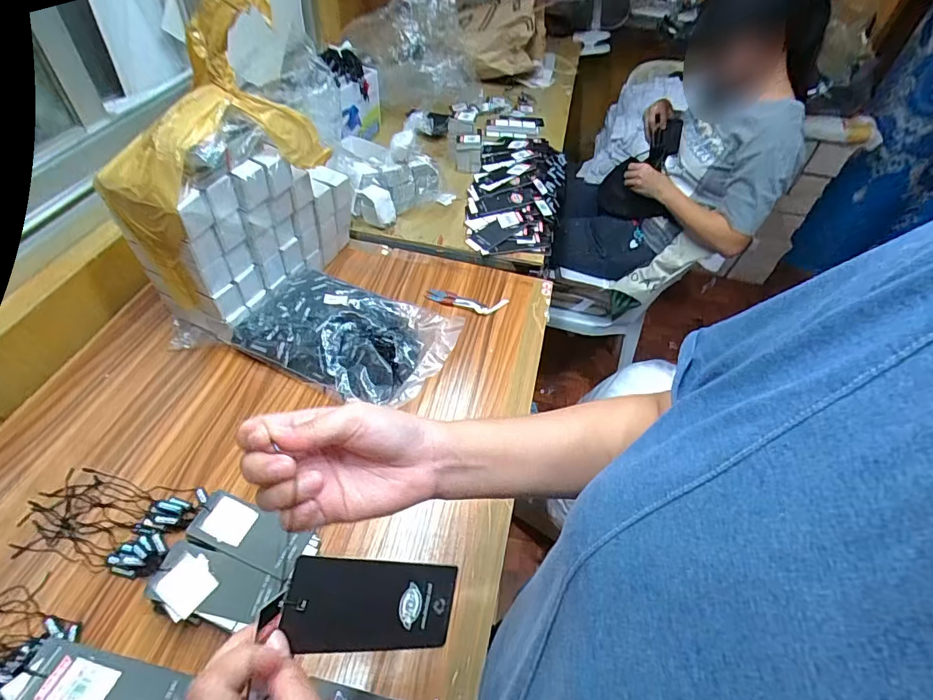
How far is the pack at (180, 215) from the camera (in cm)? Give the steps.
Opposite edges: (141, 265), (317, 133)
Real span across the view ≈ 29.9 cm
Apparent span = sqrt((317 - 141)^2 + (265 - 133)^2) = 220 px
Focal length ≈ 470 px
Depth = focal length * real span / apparent span = 470 * 29.9 / 220 = 63.9 cm
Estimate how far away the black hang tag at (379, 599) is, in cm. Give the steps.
Opposite edges: (282, 601), (451, 612)
Real span across the view ≈ 10.0 cm
Apparent span = sqrt((451 - 282)^2 + (612 - 601)^2) = 169 px
Depth = focal length * real span / apparent span = 470 * 10.0 / 169 = 27.8 cm
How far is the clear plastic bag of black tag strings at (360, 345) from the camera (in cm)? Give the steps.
Opposite edges: (250, 309), (438, 371)
Real span across the view ≈ 27.3 cm
Apparent span = sqrt((438 - 250)^2 + (371 - 309)^2) = 198 px
Depth = focal length * real span / apparent span = 470 * 27.3 / 198 = 64.8 cm
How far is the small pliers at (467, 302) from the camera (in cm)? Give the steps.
Opposite edges: (426, 295), (505, 306)
Real span across the view ≈ 12.7 cm
Apparent span = sqrt((505 - 426)^2 + (306 - 295)^2) = 80 px
Depth = focal length * real span / apparent span = 470 * 12.7 / 80 = 74.6 cm
